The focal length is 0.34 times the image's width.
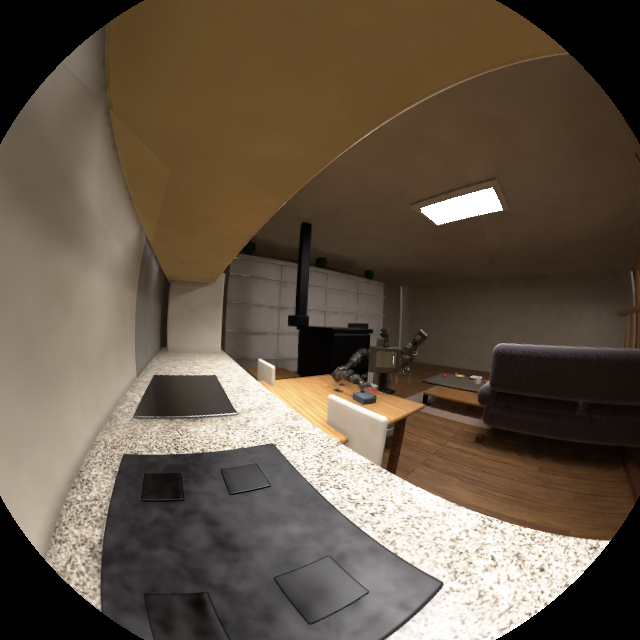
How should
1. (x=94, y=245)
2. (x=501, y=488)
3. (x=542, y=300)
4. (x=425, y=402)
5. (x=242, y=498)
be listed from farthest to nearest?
(x=542, y=300)
(x=425, y=402)
(x=501, y=488)
(x=94, y=245)
(x=242, y=498)

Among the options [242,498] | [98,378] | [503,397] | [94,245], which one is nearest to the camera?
[242,498]

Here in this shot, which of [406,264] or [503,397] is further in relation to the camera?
[406,264]

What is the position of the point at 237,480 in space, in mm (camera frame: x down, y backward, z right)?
(368, -386, -189)

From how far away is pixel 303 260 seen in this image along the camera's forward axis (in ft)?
11.173

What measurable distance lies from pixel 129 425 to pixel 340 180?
285.7 cm

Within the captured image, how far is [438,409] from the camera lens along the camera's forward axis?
3106mm

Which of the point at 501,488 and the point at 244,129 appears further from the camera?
the point at 501,488

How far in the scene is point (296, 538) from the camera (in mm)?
245

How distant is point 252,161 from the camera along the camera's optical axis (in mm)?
481

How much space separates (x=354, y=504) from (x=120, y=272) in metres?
1.245

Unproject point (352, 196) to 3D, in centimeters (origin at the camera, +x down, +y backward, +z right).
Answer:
(-165.6, -261.3, 43.6)

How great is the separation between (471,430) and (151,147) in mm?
3677

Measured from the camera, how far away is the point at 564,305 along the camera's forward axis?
3496mm

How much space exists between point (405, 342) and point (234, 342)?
6936 millimetres

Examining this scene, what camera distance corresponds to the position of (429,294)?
7.761m

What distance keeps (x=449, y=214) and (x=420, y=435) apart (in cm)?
301.5

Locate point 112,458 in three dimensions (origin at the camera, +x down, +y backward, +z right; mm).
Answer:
(391, -329, -586)

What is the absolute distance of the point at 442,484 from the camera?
4.352ft

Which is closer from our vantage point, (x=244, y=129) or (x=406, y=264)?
(x=244, y=129)

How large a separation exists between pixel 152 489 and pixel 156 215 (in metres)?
0.995

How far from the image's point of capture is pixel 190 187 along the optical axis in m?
0.562

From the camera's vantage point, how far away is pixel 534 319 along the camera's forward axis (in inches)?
172.55
